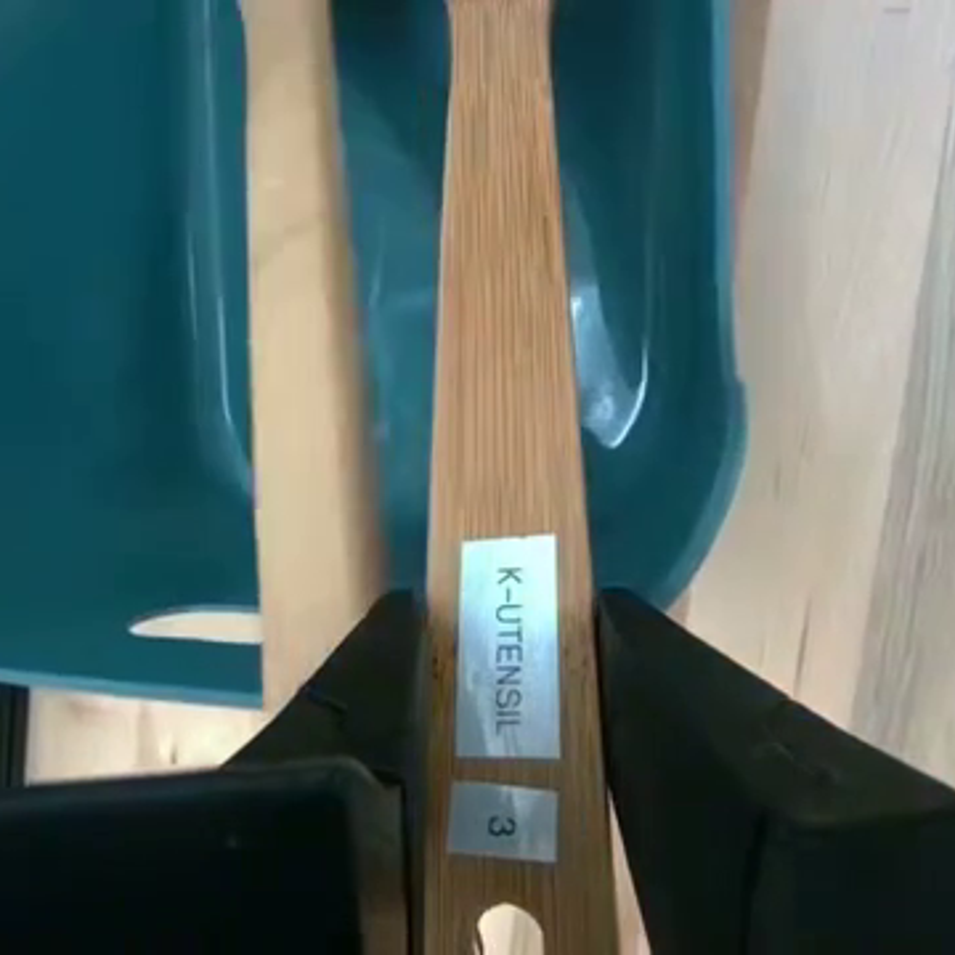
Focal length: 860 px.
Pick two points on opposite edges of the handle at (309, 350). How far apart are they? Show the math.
Actual size ≈ 2.0 cm
Edges: (251, 354), (360, 348)
Size in the image = √((360 - 251)² + (354 - 348)²) = 109 px
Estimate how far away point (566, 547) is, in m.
0.10
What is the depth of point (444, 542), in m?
0.10
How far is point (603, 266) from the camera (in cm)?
22.9
